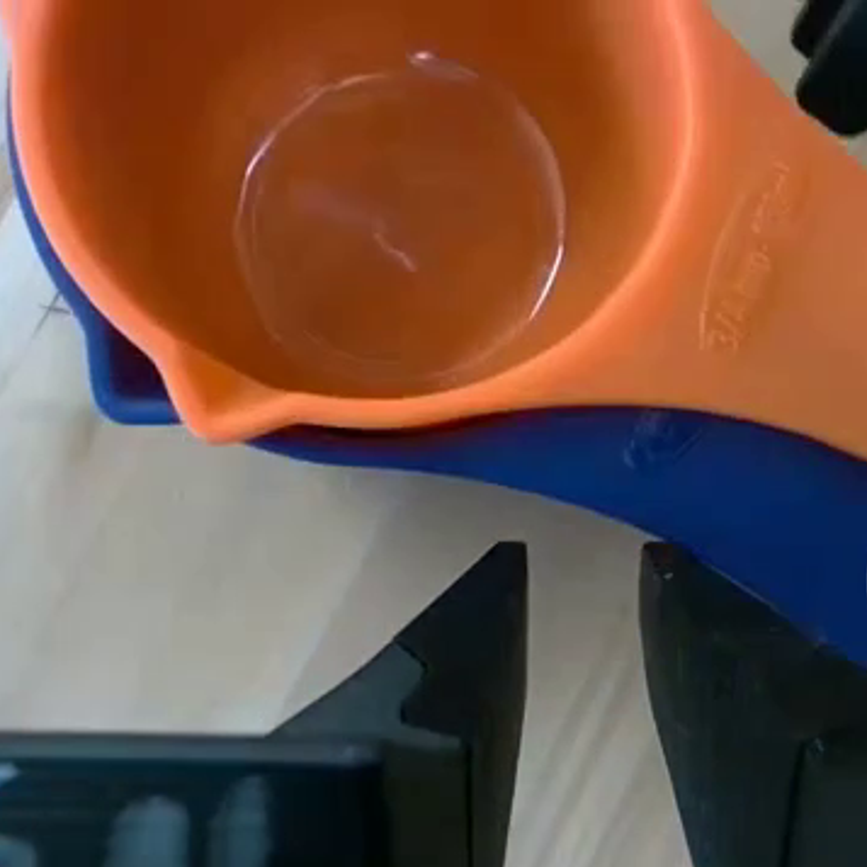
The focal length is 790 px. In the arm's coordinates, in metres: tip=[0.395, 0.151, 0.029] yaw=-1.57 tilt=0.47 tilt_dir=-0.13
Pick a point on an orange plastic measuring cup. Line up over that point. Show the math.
Orange plastic measuring cup: pixel (448, 231)
Spot straight below the gripper: (565, 570)
Error right in the picture ≈ -0.022 m
Error up in the picture ≈ 0.057 m
Picture right, in the arm's axes = (cos(yaw), sin(yaw)) = (cos(-1.57), sin(-1.57)) = (0.001, -1.000)
Picture up, in the arm's axes = (-sin(yaw), cos(yaw)) = (1.000, 0.001)
Move = error right × picture right + error up × picture up = -0.022 × (0.001, -1.000) + 0.057 × (1.000, 0.001) = (0.057, 0.022) m
New position = tip + move = (0.395, 0.151) + (0.057, 0.022) = (0.452, 0.173) m
Length of the move = √(0.057² + 0.022²) = 0.061 m
Lined up already (within 0.02 m)? 0.061 ≥ 0.02, so no
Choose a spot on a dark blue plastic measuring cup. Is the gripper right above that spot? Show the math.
Dark blue plastic measuring cup: pixel (712, 489)
Spot straight below the gripper: (565, 570)
Error right in the picture ≈ 0.012 m
Error up in the picture ≈ 0.012 m
Picture right, in the arm's axes = (cos(yaw), sin(yaw)) = (cos(-1.57), sin(-1.57)) = (0.001, -1.000)
Picture up, in the arm's axes = (-sin(yaw), cos(yaw)) = (1.000, 0.001)
Move = error right × picture right + error up × picture up = 0.012 × (0.001, -1.000) + 0.012 × (1.000, 0.001) = (0.012, -0.012) m
New position = tip + move = (0.395, 0.151) + (0.012, -0.012) = (0.407, 0.139) m
Length of the move = √(0.012² + (-0.012)²) = 0.017 m
Lined up (within 0.02 m)? 0.017 < 0.02, so yes
